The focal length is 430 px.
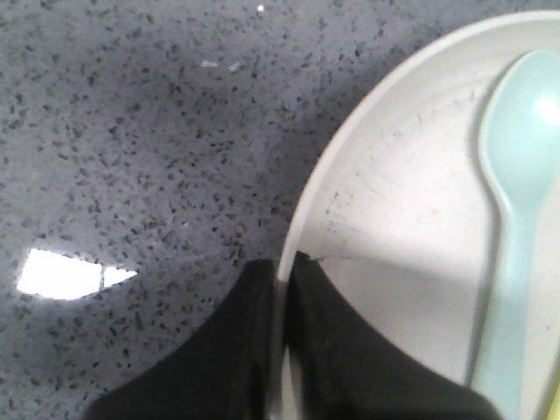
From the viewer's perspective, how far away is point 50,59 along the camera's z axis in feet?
0.432

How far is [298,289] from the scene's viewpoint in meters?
0.102

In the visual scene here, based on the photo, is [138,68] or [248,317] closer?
[248,317]

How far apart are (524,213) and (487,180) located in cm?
1.9

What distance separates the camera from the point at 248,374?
0.069 meters

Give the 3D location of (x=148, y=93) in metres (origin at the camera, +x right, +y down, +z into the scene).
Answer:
(-0.042, -0.031, 0.137)

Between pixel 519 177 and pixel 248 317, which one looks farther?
pixel 519 177

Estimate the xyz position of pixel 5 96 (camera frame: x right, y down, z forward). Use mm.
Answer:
(-82, -28, 129)

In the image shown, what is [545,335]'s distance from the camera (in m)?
0.163

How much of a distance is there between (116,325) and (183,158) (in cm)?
5.5

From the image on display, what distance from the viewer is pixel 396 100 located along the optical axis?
0.473 feet

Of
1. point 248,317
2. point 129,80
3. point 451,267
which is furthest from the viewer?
point 451,267

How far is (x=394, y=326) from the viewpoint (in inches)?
6.05

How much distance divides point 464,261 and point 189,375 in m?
0.125

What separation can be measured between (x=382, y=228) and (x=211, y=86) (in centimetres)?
7.6

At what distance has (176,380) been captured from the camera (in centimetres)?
6.3

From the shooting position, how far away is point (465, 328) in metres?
0.161

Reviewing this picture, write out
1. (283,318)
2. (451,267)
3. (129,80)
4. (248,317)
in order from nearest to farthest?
(248,317)
(283,318)
(129,80)
(451,267)

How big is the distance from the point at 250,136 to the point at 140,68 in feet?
0.133

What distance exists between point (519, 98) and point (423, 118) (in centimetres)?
3.7

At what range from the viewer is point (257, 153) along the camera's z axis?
0.143m

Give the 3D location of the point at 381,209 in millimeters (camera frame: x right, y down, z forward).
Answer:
(35, 7, 150)
